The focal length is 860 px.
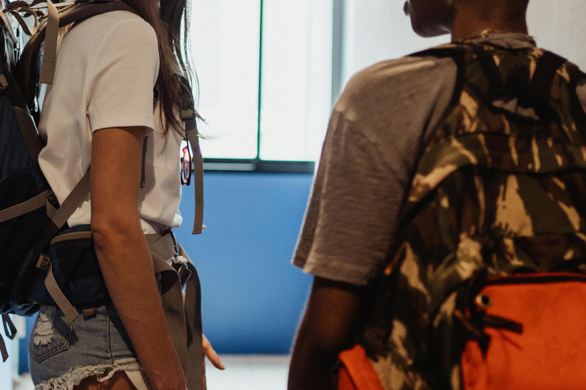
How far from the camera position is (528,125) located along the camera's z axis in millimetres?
917

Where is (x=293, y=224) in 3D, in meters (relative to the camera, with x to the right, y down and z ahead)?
(0.00, 0.14, 4.26)

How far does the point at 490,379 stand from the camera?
828 mm

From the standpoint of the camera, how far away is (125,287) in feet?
3.78

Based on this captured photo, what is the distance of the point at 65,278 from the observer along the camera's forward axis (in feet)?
3.91

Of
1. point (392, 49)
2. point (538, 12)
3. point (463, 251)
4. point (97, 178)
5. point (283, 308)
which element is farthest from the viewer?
point (283, 308)

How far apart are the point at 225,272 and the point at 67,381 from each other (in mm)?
3016

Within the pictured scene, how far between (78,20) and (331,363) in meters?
0.61

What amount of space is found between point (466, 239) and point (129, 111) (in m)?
0.49

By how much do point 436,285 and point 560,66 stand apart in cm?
28

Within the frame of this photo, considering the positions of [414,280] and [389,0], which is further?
[389,0]

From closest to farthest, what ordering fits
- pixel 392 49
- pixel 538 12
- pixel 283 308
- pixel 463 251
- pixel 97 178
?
pixel 463 251 → pixel 97 178 → pixel 538 12 → pixel 392 49 → pixel 283 308

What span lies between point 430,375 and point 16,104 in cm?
73

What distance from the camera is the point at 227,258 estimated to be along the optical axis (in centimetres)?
421

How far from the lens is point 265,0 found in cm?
434

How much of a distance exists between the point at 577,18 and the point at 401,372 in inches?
31.8

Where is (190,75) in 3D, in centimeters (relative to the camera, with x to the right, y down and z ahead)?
(-18, -21, 148)

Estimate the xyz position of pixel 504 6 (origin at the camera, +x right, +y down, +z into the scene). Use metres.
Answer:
(0.23, -0.21, 0.98)

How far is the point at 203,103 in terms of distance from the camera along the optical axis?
4.46 metres

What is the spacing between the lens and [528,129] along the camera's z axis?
0.91 metres

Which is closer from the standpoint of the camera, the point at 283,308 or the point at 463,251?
the point at 463,251

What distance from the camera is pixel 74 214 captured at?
1.21 m
